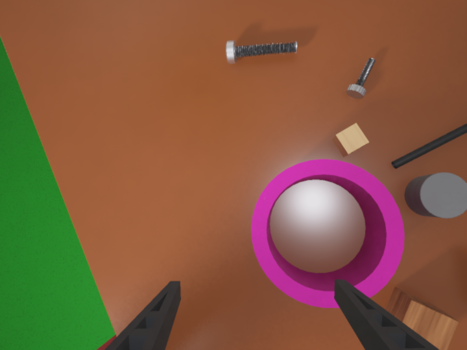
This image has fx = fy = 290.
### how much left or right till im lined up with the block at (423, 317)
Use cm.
right 11.5 cm

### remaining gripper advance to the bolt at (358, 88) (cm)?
11.1 cm

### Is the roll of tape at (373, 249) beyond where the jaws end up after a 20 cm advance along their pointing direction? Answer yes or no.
no

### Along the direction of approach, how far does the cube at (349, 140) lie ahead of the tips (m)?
0.100 m

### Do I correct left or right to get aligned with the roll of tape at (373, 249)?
right

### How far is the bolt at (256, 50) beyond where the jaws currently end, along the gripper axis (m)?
0.134 m

